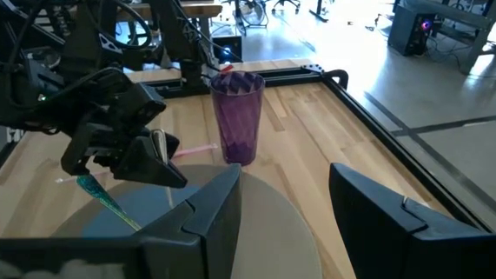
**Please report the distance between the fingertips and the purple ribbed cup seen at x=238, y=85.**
approx 0.401 metres

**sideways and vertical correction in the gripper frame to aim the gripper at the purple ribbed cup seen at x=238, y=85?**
left 0.057 metres; down 0.046 metres

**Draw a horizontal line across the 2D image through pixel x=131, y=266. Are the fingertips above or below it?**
above

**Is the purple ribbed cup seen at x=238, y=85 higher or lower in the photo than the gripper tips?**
higher

